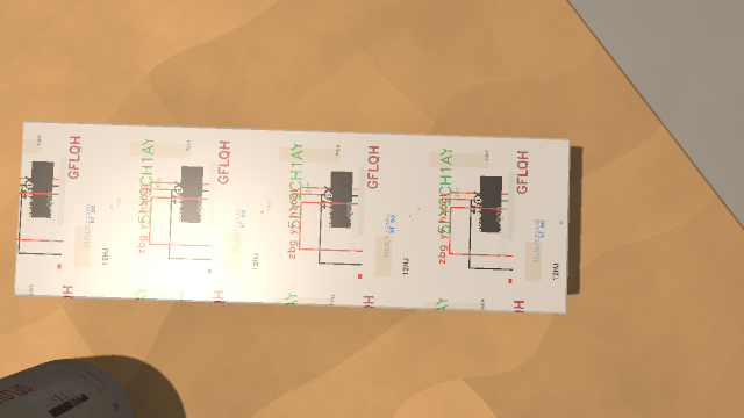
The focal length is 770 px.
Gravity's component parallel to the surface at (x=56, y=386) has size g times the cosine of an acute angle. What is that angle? 0°.
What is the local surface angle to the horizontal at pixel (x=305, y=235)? 0°.
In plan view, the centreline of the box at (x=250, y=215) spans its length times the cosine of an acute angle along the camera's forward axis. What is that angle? 87°.
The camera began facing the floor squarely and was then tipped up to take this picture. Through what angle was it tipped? 3°.
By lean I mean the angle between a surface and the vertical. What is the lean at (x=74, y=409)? 0°.
